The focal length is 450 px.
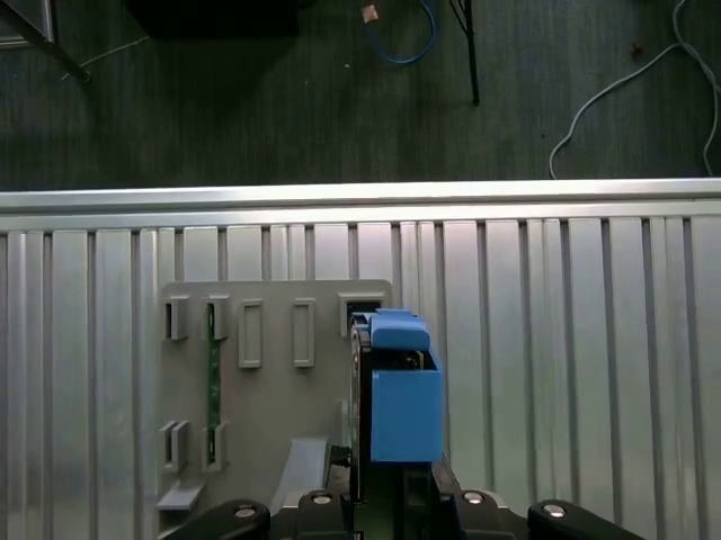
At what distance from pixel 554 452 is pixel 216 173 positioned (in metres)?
1.103

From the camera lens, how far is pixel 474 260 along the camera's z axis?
0.412m

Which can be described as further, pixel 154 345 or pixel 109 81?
pixel 109 81

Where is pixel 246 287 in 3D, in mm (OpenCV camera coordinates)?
(-102, 11, 395)

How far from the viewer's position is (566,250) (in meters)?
0.419

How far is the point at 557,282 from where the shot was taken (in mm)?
415

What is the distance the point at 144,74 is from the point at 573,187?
1.251 meters

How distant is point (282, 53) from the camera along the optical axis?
1.242 meters

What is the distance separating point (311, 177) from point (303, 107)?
0.198 m

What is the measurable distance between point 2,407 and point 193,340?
18.2 cm

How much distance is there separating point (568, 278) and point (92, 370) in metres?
0.444

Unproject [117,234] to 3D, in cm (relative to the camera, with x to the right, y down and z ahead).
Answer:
(-22.0, -3.7, 40.0)

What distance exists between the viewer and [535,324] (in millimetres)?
413

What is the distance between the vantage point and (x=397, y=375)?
4.73 inches

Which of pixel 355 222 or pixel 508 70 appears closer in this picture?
pixel 355 222

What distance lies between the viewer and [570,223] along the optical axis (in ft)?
1.365

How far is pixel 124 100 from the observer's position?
1.238 metres

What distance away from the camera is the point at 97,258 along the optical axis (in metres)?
0.399

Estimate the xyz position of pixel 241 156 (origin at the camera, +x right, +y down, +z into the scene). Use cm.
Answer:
(-33.2, -33.0, 123.6)

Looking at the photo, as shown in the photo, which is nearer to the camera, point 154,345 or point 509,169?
point 154,345

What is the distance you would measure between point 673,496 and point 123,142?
4.557ft
